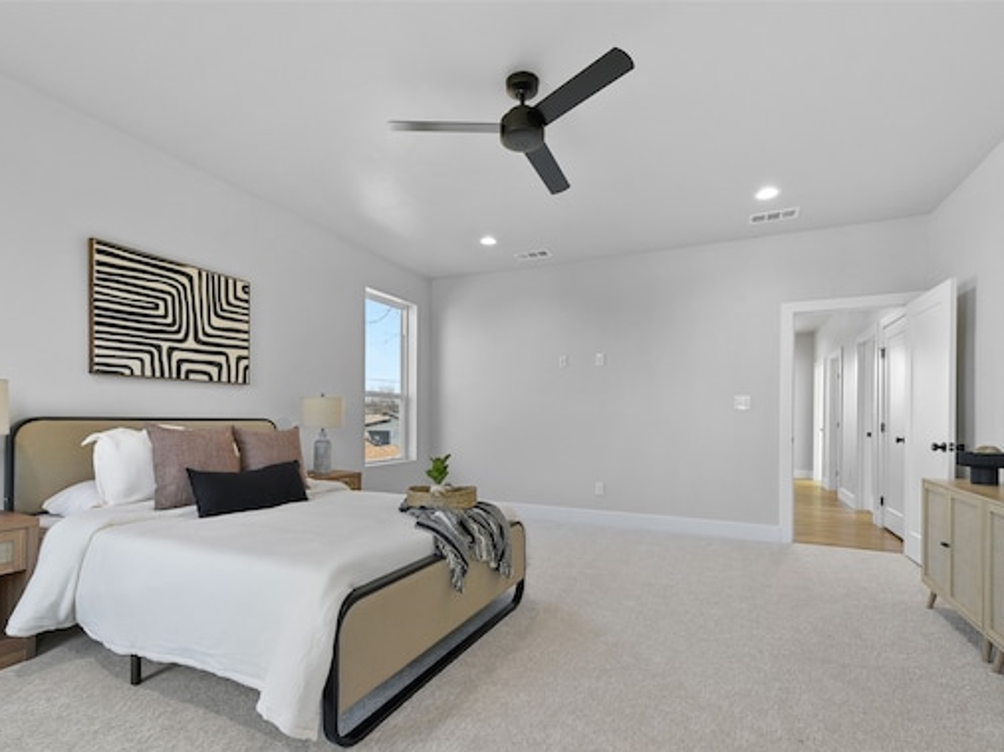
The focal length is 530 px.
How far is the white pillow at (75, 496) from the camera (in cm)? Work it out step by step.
Opposite edges: (42, 511), (100, 492)
Real size ≈ 29.7 cm
Apparent size = √((100 − 42)² + (511 − 492)²) = 61 px
Depth = focal length × real size / apparent size = 530 × 29.7 / 61 = 258.0 cm
